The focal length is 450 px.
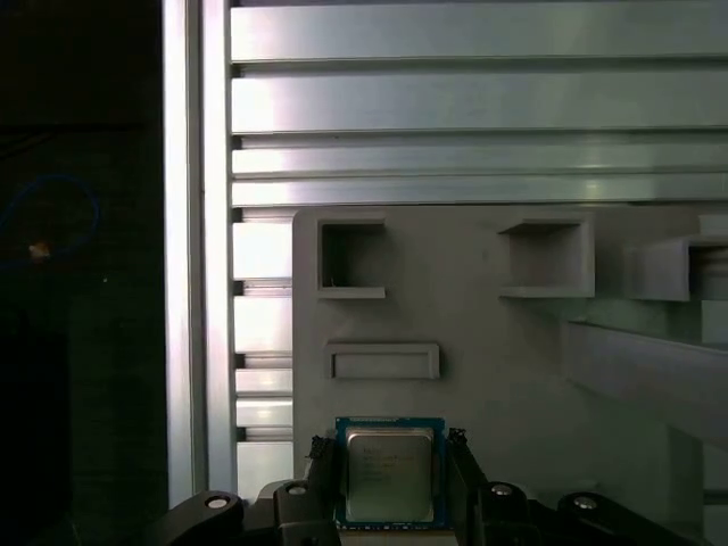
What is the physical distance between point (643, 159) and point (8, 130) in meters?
1.165

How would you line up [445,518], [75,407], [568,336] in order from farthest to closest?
[75,407] → [568,336] → [445,518]

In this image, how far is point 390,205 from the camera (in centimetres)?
24.7

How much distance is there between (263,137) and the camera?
248 mm

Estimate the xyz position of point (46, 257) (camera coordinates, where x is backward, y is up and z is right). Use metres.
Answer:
(-1.096, 0.051, -0.785)

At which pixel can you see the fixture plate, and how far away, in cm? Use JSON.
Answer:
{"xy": [478, 330], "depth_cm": 23.7}

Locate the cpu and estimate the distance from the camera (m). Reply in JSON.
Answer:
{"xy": [389, 484], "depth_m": 0.146}

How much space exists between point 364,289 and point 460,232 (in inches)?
2.76

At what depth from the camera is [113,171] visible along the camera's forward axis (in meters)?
1.101

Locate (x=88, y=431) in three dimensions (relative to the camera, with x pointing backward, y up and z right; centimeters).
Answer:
(-108.7, -37.4, -67.5)

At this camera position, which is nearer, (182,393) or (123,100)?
(182,393)

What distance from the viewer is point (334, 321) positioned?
238 mm

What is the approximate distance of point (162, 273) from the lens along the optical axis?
1070 millimetres

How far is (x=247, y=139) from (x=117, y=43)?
1.131 meters

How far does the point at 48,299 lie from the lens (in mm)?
1094

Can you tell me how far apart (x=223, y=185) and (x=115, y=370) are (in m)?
1.036

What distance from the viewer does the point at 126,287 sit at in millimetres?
1096

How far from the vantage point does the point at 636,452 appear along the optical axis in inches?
9.34

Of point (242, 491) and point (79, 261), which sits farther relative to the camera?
point (79, 261)
